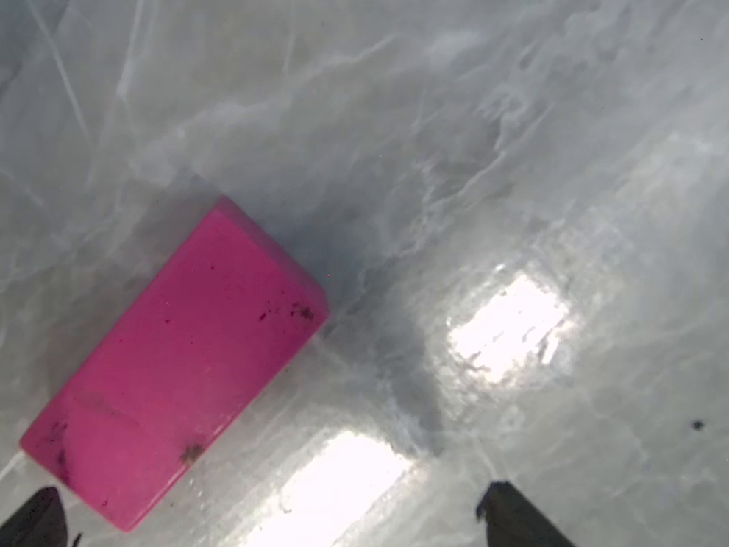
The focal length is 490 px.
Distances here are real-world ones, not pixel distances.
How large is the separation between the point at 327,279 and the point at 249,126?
3.4 cm

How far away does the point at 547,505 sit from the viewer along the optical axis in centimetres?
12.7

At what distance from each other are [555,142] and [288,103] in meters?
0.054

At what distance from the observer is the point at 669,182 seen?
11.1 centimetres

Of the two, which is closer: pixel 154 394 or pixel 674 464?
pixel 154 394

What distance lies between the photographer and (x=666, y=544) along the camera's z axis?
0.133 metres

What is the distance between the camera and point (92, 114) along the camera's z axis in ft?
0.293

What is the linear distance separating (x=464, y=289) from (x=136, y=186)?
72 millimetres

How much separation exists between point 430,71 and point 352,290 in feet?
0.144

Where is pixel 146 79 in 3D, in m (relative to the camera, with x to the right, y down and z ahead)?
(-0.043, -0.036, 0.090)

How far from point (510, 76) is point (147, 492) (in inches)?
4.13

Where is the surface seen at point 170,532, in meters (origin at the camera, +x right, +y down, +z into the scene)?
(-0.046, 0.057, 0.115)

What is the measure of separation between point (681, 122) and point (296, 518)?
113 millimetres

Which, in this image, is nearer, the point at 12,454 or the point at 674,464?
the point at 12,454

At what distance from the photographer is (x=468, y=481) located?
12.2cm

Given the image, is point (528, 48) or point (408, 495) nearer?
point (528, 48)

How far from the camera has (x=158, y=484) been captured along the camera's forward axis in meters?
0.096

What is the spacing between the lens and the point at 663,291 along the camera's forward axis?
117 millimetres

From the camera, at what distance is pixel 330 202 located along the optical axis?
0.333ft

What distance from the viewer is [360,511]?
0.396 feet

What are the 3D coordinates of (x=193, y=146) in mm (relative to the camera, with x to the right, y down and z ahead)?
(-35, -24, 94)
